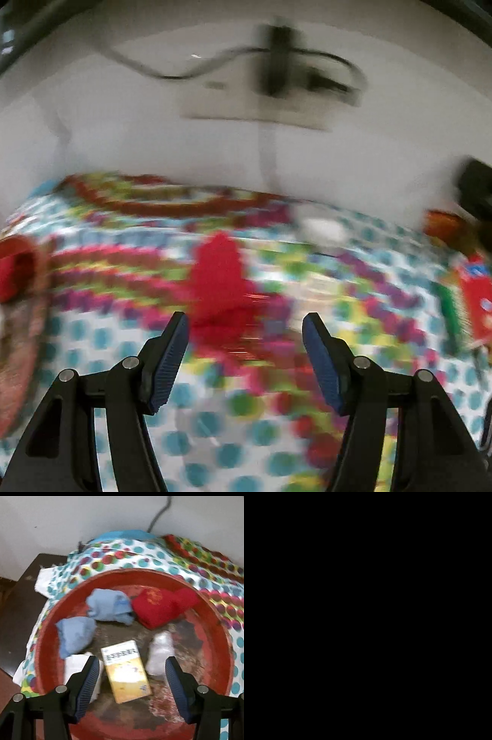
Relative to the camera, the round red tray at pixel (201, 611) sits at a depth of 27.0 cm.
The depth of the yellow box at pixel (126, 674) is 21.0 cm.
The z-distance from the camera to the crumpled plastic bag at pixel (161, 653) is 21.4 cm.
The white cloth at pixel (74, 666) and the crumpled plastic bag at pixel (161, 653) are 12.5 cm apart.
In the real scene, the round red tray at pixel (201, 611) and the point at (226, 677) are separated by 13.5 cm, point to point.
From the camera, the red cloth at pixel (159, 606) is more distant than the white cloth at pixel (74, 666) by 3.6 cm.
